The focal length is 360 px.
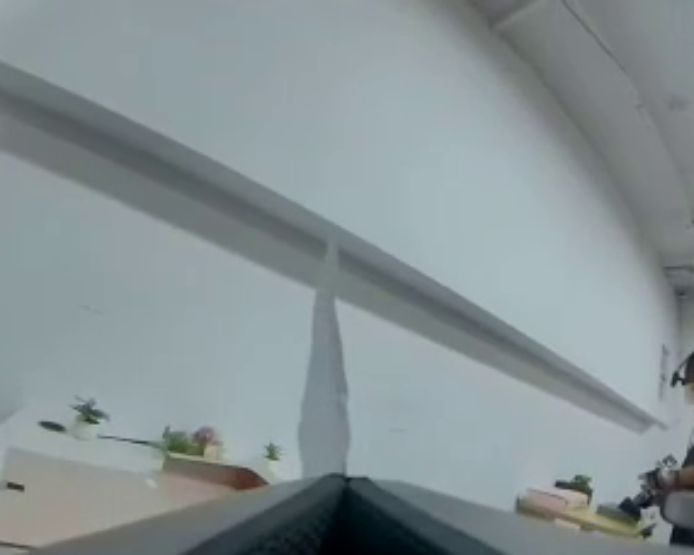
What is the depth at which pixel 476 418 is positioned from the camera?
150.9 centimetres

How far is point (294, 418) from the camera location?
1060mm

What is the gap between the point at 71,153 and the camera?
2.672 feet

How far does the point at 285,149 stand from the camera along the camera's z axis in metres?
0.986

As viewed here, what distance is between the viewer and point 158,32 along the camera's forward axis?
32.32 inches

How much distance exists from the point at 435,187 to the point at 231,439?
107.6 cm

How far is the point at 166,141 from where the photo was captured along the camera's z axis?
0.831 meters

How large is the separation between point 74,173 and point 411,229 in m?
1.010

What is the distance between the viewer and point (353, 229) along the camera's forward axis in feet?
3.522

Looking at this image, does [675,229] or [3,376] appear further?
[675,229]

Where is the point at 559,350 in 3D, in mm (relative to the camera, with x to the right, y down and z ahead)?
(1068, 353, 1679)

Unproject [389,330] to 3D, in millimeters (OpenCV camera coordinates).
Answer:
(153, 191, 1301)

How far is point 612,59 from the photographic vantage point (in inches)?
62.58

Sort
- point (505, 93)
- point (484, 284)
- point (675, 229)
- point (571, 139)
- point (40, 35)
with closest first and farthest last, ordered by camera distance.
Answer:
point (40, 35) < point (484, 284) < point (505, 93) < point (571, 139) < point (675, 229)

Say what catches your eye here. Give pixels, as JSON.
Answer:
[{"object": "sheet", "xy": [326, 376]}]

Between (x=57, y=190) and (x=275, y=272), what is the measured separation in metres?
0.647

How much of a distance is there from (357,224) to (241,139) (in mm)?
407

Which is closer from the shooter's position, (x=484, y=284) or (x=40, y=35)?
(x=40, y=35)
